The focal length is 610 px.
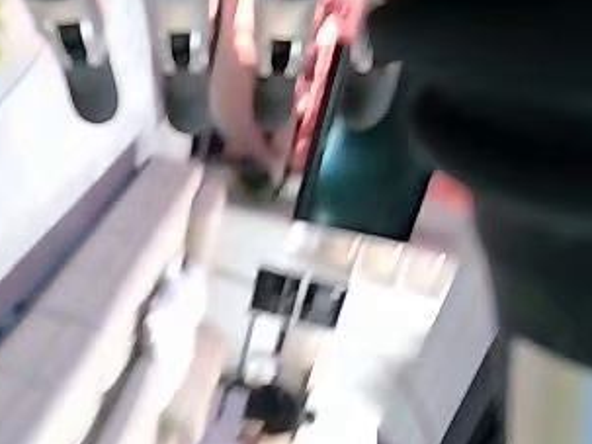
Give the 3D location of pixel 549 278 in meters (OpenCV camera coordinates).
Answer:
(0.031, 0.007, 0.079)

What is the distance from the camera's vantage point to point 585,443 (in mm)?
108

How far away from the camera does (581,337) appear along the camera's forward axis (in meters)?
0.088

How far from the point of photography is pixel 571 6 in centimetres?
5.6

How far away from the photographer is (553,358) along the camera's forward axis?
9.5 centimetres

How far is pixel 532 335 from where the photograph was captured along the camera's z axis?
0.091m

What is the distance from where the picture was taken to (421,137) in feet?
0.247

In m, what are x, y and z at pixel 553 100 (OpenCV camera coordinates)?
(0.023, -0.011, 0.061)

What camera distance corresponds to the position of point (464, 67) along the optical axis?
0.213ft

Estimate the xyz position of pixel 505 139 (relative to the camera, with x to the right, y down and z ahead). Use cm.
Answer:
(2.1, -0.8, 6.6)

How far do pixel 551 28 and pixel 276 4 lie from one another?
9.9 cm

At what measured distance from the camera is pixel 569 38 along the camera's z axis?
0.057 m

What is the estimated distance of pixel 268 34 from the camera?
15.5 centimetres
